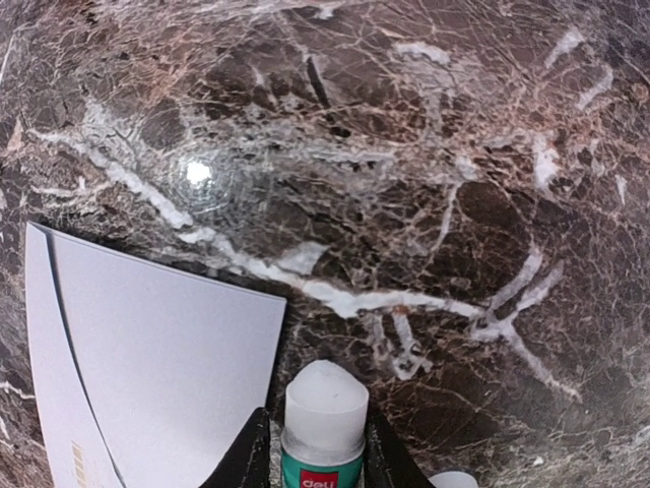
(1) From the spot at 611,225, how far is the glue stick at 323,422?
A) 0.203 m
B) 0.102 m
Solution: B
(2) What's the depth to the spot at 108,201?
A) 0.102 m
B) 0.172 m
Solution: A
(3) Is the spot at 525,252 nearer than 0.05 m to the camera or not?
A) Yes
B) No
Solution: B
